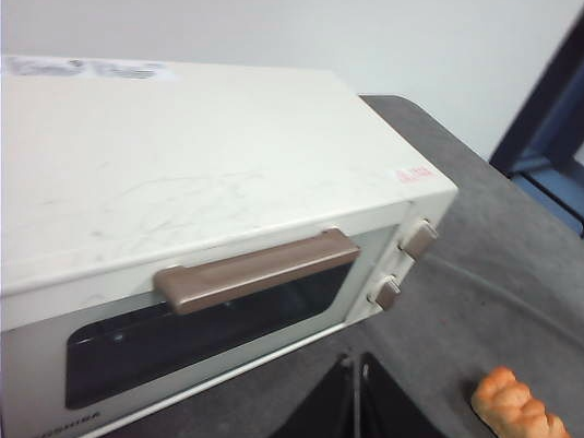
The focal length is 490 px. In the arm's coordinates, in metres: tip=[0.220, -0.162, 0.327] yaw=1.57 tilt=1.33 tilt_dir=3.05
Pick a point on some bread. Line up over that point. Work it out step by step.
Bread: at (520, 417)
Where the gripper would land: below the picture
Error right in the picture ≈ 0.257 m
Error up in the picture ≈ 0.226 m
Picture right, in the arm's axes = (cos(yaw), sin(yaw)) = (cos(1.57), sin(1.57)) = (0.001, 1.000)
Picture up, in the arm's axes = (-sin(yaw), cos(yaw)) = (-1.000, 0.001)
Move = error right * picture right + error up * picture up = 0.257 * (0.001, 1.000) + 0.226 * (-1.000, 0.001) = (-0.226, 0.257) m
New position = tip + move = (0.220, -0.162) + (-0.226, 0.257) = (-0.006, 0.095) m
Length of the move = sqrt((-0.226)^2 + 0.257^2) = 0.342 m
Lined up to begin with (within 0.02 m)? 0.342 >= 0.02, so no
